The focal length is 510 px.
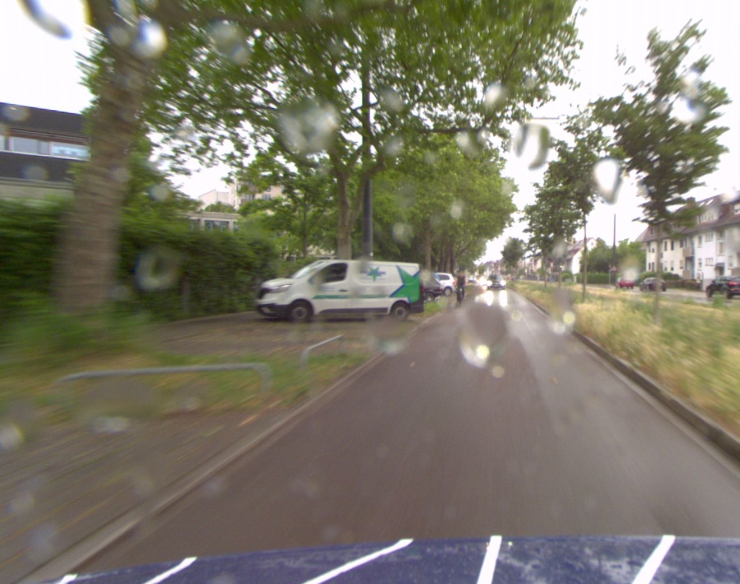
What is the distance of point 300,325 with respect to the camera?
15.6 meters

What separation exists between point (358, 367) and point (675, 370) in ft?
17.4

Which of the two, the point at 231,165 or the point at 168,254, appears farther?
the point at 231,165

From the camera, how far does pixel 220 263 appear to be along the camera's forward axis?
1801 centimetres

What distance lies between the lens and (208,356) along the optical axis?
1072cm

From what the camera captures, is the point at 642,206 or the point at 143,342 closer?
the point at 143,342

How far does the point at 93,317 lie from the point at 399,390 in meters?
4.03

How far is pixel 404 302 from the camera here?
16.6 metres

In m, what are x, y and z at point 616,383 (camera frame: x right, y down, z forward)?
(3.84, 1.44, 7.27)

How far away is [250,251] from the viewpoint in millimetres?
19939

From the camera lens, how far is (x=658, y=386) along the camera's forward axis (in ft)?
19.8

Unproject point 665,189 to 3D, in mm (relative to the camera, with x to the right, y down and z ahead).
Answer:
(5085, -1771, 7836)

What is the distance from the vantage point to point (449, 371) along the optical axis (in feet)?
29.1

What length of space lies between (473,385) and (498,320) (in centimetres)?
1102

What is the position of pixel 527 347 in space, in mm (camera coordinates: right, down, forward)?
(3737, 1312, 11487)

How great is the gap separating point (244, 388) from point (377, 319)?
10767 mm

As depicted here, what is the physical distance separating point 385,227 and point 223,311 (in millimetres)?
20523

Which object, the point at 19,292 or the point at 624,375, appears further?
the point at 19,292

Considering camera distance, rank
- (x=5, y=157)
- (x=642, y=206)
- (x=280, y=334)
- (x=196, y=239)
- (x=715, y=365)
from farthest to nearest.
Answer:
(x=5, y=157) > (x=196, y=239) > (x=280, y=334) > (x=642, y=206) > (x=715, y=365)

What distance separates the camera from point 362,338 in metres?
13.7

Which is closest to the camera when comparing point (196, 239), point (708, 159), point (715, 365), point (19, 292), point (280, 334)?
point (715, 365)

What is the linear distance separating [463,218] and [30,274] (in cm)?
3234

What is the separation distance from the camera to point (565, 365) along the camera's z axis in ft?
29.3
